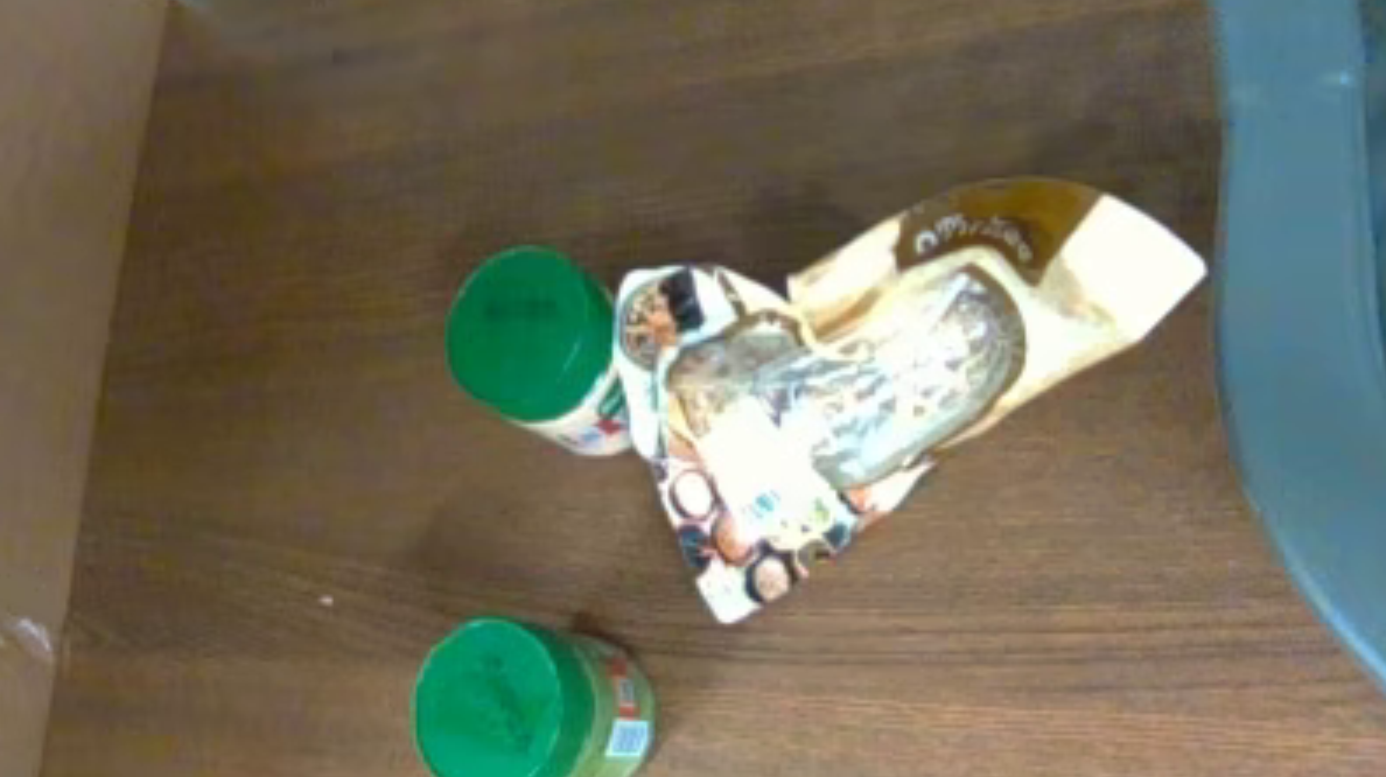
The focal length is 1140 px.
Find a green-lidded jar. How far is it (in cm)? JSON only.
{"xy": [533, 698], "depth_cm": 41.0}
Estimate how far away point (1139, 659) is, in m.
0.405
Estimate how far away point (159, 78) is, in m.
0.707
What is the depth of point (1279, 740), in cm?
38.2
